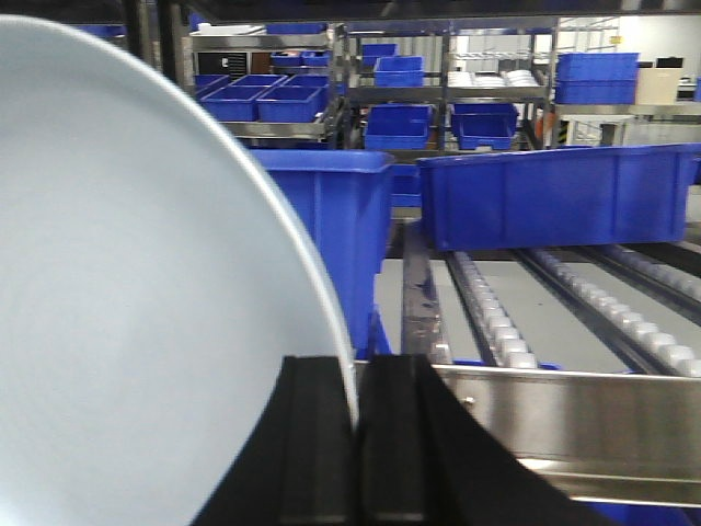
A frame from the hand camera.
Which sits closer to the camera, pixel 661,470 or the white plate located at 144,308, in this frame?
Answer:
The white plate located at 144,308
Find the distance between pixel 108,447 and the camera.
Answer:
16.0 cm
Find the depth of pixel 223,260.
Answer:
13.4 cm
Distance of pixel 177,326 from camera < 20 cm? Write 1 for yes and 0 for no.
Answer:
1
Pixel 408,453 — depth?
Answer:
8.5 cm
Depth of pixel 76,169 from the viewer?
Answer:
13.9 cm
